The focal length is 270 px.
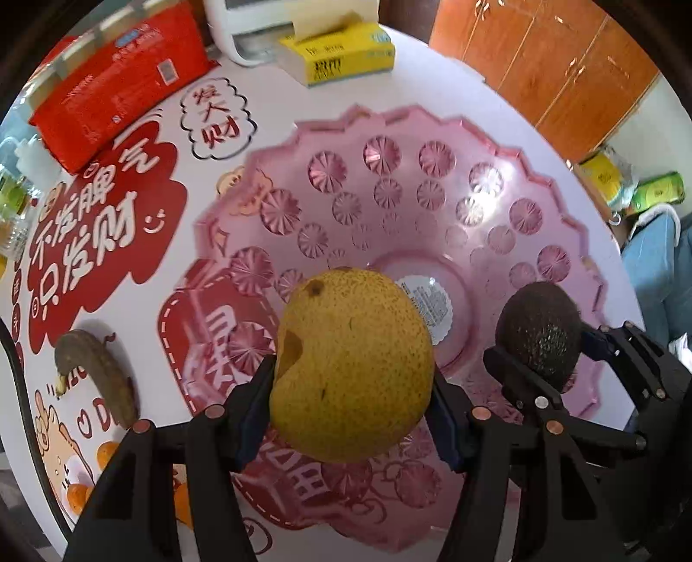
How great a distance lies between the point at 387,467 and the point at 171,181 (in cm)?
31.9

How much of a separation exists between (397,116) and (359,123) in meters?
0.030

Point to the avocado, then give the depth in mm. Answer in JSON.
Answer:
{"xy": [539, 333], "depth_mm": 107}

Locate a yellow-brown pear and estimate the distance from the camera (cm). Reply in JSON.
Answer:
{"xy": [350, 363], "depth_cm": 7.5}

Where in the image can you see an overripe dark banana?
(101, 371)

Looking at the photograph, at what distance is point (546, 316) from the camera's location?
10.8cm

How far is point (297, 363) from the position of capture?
0.082 m

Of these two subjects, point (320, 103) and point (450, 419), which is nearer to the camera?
point (450, 419)

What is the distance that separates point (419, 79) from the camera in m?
0.276

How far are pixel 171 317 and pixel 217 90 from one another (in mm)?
312

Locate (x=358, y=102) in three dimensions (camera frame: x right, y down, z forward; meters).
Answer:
(0.016, -0.220, 0.250)

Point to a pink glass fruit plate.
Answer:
[414,182]

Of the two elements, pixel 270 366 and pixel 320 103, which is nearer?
pixel 270 366

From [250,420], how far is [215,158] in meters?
0.250

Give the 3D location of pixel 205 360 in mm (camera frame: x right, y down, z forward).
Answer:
(-101, 49, 170)

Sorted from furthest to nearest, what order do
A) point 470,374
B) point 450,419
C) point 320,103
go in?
1. point 320,103
2. point 470,374
3. point 450,419

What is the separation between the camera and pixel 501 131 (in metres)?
0.257

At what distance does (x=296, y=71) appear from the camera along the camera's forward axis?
246 millimetres

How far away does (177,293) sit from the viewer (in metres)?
0.183

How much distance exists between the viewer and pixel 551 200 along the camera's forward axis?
0.497ft

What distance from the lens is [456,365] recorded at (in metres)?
0.176
